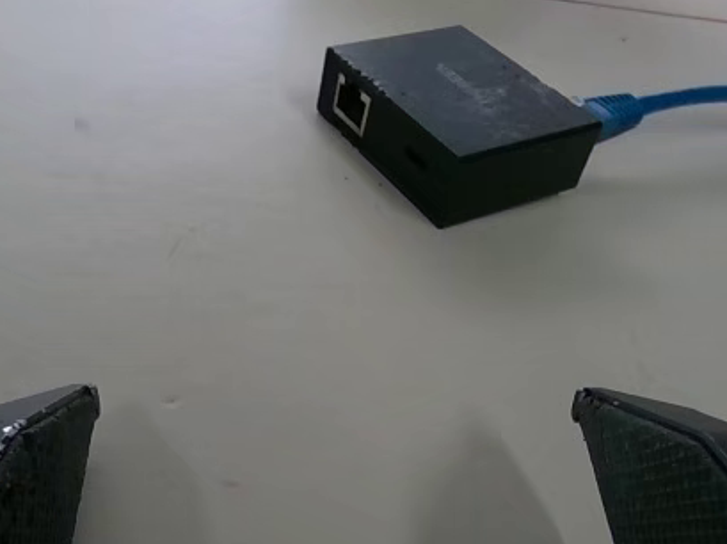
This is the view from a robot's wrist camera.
the box measured width ... 69 millimetres
